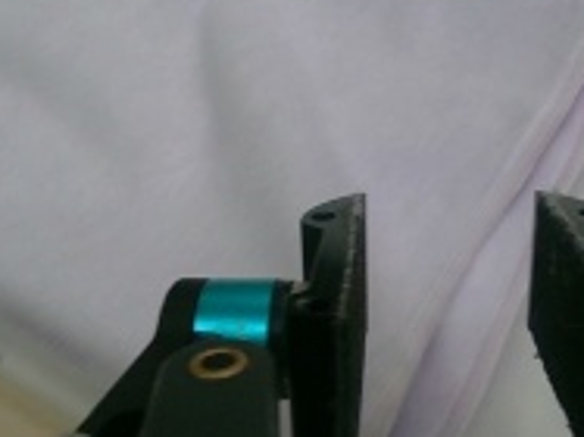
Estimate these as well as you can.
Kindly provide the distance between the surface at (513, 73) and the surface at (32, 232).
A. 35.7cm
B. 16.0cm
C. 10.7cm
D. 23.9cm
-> B
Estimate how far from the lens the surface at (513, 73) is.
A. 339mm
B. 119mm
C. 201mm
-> C
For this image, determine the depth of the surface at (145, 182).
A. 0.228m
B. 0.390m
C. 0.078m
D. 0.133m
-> A
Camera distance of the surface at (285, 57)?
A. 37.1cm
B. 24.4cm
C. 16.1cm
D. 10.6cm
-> B
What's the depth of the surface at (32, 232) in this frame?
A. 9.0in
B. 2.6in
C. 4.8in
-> A
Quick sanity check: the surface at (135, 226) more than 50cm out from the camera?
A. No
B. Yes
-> A
